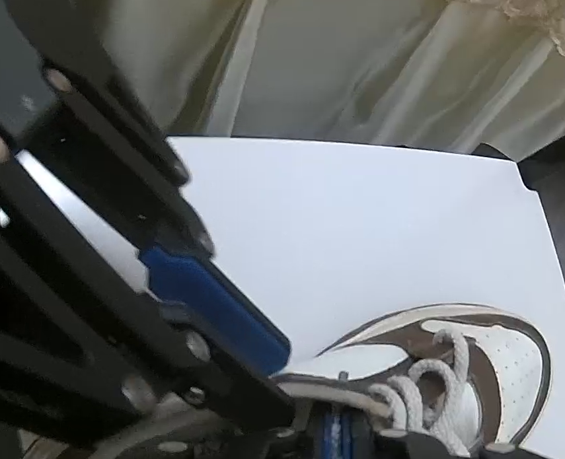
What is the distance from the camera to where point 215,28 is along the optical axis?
35.3cm

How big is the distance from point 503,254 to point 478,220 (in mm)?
31

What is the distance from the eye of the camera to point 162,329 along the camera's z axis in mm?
98

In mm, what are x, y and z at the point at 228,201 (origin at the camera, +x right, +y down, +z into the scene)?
(-29, -16, 268)

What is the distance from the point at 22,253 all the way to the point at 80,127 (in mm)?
43

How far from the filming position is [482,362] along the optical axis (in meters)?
0.205

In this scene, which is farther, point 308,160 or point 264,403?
point 308,160

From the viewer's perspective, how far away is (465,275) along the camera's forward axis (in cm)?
30.4

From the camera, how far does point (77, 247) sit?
88mm

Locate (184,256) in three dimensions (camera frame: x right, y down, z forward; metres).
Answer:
(-0.026, 0.007, 0.130)

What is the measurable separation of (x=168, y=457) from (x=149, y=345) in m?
0.022

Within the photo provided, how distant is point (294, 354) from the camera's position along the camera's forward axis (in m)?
0.250

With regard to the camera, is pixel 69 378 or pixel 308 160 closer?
pixel 69 378

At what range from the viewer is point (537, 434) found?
280mm

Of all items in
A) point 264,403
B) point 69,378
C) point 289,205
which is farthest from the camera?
point 289,205

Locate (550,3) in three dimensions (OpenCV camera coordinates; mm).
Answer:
(253, -234, 398)

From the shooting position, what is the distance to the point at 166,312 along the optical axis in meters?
0.105

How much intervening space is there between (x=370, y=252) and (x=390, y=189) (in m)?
0.047

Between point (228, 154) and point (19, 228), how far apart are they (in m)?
0.202

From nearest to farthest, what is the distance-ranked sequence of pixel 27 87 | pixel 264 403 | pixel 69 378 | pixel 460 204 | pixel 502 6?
pixel 69 378 → pixel 27 87 → pixel 264 403 → pixel 460 204 → pixel 502 6

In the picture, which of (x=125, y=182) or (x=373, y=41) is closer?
(x=125, y=182)

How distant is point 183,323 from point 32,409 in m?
0.041

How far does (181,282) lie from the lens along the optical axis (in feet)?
0.423
